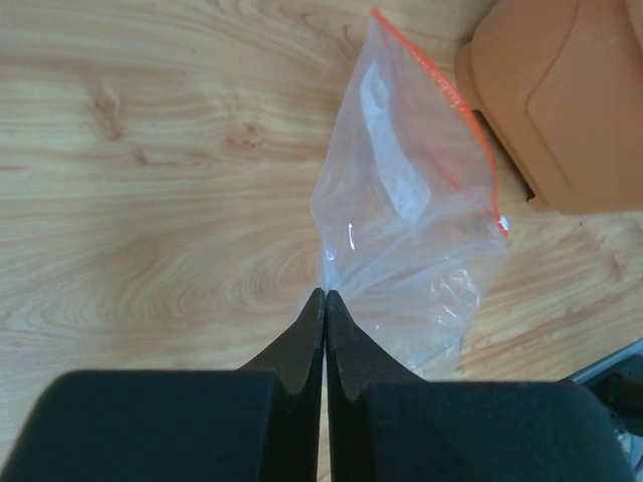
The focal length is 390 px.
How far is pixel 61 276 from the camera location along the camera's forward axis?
0.710 feet

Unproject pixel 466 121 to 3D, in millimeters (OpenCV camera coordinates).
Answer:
(137, -122, 387)

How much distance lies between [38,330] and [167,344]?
0.221 ft

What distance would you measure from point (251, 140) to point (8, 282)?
0.547 feet

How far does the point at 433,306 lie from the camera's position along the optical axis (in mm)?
346

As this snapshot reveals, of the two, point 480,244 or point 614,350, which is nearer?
point 480,244

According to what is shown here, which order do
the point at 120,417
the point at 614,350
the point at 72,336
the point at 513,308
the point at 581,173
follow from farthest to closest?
the point at 614,350
the point at 513,308
the point at 581,173
the point at 72,336
the point at 120,417

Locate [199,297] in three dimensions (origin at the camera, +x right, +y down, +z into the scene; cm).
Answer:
(-8.4, 3.5, 25.4)

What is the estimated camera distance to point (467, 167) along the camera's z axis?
1.263ft

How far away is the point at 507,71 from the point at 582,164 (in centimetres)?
11.0

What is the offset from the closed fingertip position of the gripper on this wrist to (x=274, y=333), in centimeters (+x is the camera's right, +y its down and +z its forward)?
(-3.7, 4.4, 13.0)

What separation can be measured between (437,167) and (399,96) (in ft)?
0.239

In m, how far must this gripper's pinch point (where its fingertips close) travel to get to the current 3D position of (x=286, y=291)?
0.142

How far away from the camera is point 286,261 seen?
0.947 feet

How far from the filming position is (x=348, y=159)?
317 millimetres

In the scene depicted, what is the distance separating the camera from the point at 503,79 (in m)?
0.350

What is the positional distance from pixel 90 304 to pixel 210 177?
0.106 meters

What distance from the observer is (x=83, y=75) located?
22.9 cm

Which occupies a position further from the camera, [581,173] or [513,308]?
[513,308]

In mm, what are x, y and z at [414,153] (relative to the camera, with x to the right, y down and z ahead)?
(77, -81, 351)

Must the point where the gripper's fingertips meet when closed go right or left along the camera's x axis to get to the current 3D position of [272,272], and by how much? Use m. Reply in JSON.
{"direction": "left", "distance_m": 0.039}

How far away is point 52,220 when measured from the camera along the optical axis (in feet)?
0.709

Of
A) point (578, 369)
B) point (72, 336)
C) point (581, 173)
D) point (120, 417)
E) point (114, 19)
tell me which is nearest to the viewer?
point (120, 417)

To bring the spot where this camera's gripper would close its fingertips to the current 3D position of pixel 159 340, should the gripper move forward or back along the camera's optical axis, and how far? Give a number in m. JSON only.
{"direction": "forward", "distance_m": 0.091}

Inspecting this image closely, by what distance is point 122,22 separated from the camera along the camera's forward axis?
24.1cm

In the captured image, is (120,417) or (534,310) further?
(534,310)

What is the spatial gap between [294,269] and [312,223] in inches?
1.54
